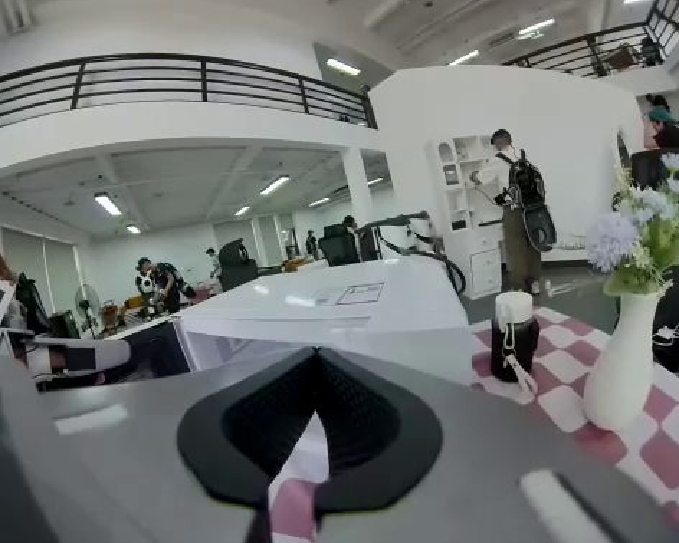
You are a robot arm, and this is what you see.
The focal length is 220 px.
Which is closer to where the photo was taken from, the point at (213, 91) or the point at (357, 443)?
The point at (357, 443) is closer.
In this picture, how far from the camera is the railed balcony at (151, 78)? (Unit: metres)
It's 1.29 meters away.
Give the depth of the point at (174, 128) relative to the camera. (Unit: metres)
That's 1.51 meters.
